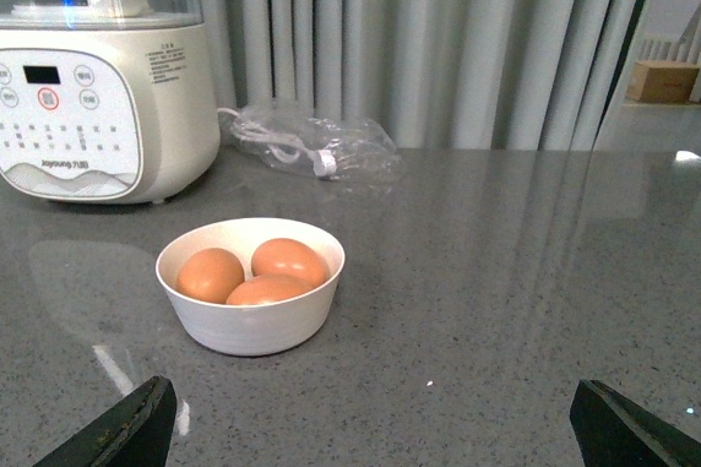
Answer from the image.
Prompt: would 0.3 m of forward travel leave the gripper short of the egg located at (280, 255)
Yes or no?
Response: no

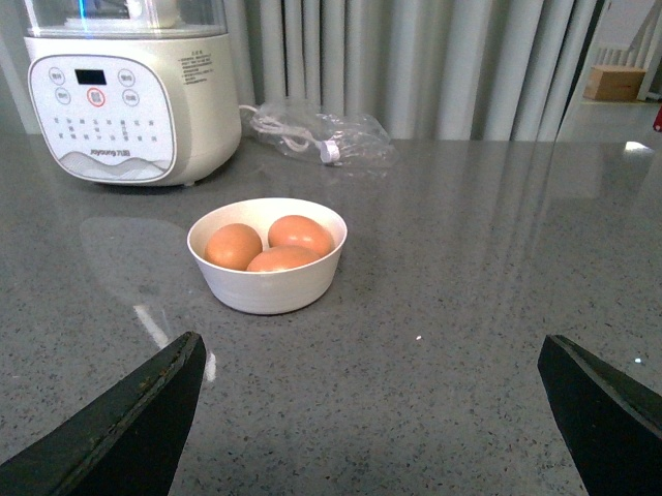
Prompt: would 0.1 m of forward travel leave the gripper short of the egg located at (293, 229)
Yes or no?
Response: yes

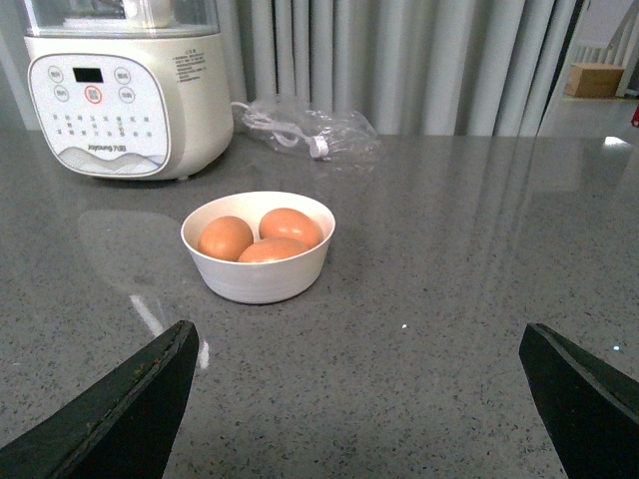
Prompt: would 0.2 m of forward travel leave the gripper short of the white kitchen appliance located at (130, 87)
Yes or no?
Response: yes

